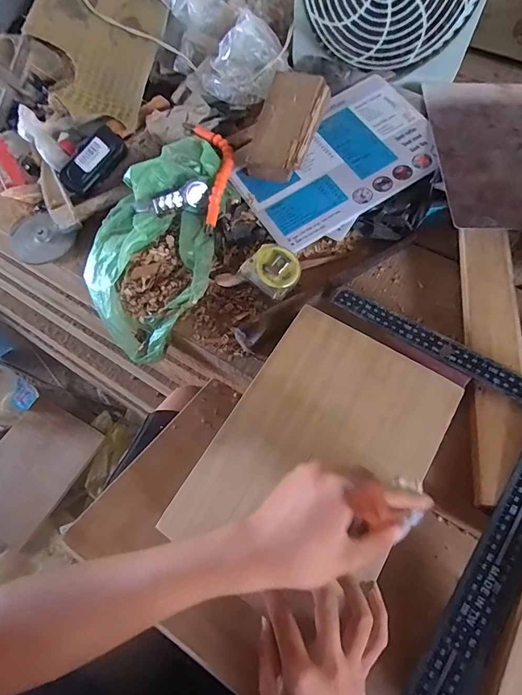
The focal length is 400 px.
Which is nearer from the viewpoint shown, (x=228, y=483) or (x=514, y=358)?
(x=228, y=483)

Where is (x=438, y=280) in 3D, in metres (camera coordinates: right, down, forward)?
(0.241, -0.091, 0.543)

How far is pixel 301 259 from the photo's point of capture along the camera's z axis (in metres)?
0.559

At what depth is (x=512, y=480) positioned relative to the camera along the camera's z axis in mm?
388

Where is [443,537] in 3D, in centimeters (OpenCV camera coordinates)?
(20.6, 21.5, 45.3)

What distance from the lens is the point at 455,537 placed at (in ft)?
1.472

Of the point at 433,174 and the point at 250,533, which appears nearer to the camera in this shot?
the point at 250,533

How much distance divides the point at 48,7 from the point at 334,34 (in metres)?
0.464

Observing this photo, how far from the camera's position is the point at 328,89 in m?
0.620

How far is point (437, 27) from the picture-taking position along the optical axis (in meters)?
0.599

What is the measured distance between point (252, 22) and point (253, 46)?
3.8 cm

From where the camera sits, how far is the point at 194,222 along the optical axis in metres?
0.560

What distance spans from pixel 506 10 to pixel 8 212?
1011mm

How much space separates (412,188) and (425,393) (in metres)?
0.330

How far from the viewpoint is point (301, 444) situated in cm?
40.5

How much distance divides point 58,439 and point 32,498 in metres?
0.155

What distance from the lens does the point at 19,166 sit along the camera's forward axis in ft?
2.086

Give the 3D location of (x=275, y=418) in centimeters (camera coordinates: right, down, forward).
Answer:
(1.5, 7.4, 41.9)

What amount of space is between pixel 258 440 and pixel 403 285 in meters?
0.297

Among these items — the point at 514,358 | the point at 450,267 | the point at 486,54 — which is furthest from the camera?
the point at 486,54

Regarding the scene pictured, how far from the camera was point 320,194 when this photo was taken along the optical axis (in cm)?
57.4

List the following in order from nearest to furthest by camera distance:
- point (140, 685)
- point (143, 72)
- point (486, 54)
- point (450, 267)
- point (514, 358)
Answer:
1. point (140, 685)
2. point (514, 358)
3. point (450, 267)
4. point (143, 72)
5. point (486, 54)
